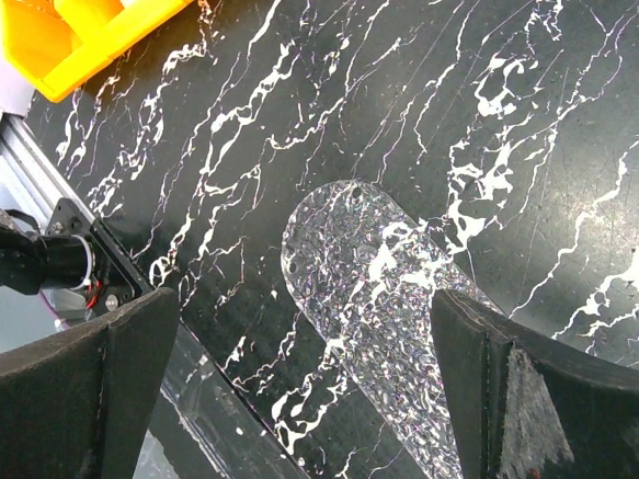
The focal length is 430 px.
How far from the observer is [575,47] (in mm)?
266

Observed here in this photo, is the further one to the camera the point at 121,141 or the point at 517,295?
the point at 121,141

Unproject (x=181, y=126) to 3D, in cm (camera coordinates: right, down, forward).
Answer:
(-14.4, -11.7, 45.2)

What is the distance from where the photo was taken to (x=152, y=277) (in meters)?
0.465

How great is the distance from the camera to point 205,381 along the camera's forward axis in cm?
41.9

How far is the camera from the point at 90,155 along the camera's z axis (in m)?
0.539

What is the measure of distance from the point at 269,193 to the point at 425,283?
0.162m

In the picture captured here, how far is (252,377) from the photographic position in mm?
386

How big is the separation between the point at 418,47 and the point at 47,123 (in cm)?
52.7

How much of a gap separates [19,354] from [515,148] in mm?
285

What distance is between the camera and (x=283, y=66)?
0.386m

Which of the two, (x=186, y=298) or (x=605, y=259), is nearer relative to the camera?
(x=605, y=259)

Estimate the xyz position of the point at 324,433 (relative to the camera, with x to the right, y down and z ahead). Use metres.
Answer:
(0.005, 0.157, 0.344)

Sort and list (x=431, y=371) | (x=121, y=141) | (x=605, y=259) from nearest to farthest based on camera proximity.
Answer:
1. (x=605, y=259)
2. (x=431, y=371)
3. (x=121, y=141)

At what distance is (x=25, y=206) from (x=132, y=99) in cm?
26.3

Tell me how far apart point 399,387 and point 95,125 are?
1.551ft

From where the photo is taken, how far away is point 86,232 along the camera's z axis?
1.718 ft

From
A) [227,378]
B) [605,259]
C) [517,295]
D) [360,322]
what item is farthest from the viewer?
[227,378]

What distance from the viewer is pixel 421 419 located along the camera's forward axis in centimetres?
30.4

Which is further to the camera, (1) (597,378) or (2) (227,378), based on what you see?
(2) (227,378)

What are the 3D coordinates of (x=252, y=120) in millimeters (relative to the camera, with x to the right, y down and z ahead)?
(-62, -110, 402)

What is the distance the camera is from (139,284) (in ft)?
1.563

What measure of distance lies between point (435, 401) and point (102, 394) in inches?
10.02
